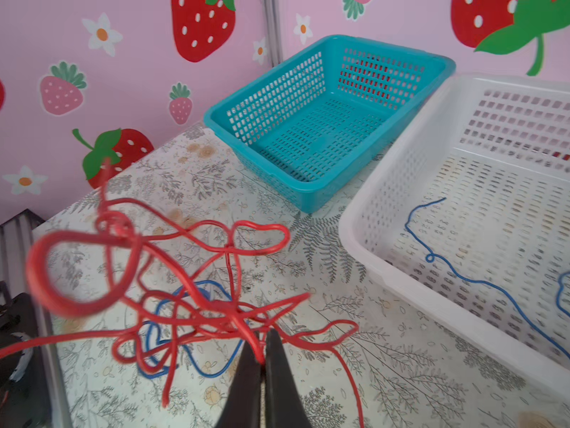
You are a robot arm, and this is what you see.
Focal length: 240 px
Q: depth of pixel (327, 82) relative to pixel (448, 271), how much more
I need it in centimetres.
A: 23.9 centimeters.
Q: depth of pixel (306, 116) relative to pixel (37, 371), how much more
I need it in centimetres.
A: 24.8 centimeters.
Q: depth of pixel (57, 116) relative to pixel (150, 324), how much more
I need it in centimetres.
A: 10.9 centimeters.
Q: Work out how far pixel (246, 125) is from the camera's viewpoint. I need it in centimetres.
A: 45.8 centimeters.
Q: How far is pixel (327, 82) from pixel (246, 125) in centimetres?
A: 22.9 centimeters.
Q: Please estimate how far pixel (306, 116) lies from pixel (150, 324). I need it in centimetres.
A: 46.7 centimeters.
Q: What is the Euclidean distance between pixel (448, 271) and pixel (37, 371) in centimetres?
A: 53.4 centimeters.
